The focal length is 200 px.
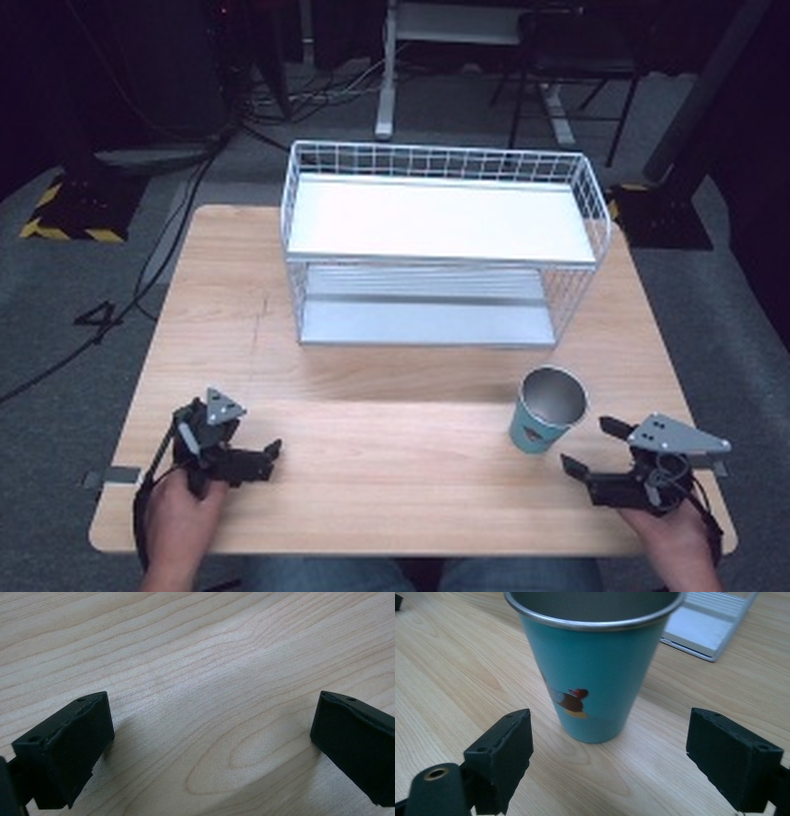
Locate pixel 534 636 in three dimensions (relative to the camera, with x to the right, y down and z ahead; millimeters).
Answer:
(-26, -30, 89)

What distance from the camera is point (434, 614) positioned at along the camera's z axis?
296 millimetres

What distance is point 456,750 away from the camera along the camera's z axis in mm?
165

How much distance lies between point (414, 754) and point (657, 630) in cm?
20.1

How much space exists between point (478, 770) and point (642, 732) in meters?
0.138

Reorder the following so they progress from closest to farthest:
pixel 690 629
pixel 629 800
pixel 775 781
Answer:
pixel 775 781
pixel 629 800
pixel 690 629

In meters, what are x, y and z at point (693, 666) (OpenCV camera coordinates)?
(0.114, -0.042, 0.228)

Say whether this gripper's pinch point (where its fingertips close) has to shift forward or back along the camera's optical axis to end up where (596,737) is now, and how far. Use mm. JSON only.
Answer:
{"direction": "forward", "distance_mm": 47}

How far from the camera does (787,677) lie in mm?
217

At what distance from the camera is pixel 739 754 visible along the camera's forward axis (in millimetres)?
66

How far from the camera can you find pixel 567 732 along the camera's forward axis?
17.3cm

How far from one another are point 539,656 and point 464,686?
150mm

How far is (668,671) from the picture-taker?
0.222 m

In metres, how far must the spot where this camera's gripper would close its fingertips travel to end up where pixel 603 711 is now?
0.015

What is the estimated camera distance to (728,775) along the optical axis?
0.071 meters

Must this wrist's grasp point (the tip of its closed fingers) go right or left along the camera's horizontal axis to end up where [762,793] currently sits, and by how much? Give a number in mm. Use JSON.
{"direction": "right", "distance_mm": 46}

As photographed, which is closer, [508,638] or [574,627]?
[574,627]

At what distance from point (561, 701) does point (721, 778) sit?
0.296 ft

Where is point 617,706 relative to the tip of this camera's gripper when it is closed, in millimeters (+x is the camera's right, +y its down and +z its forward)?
(8, -5, 15)

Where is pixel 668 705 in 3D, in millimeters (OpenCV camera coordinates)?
(73, 2, 193)

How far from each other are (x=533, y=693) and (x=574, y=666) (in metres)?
0.120

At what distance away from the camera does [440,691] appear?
204 mm

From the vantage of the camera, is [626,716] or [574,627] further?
[626,716]

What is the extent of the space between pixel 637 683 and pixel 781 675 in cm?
20.5

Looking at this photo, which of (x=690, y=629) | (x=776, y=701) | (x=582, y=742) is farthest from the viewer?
(x=690, y=629)

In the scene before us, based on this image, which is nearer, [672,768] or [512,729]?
[512,729]

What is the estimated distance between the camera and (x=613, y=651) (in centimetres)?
8.6
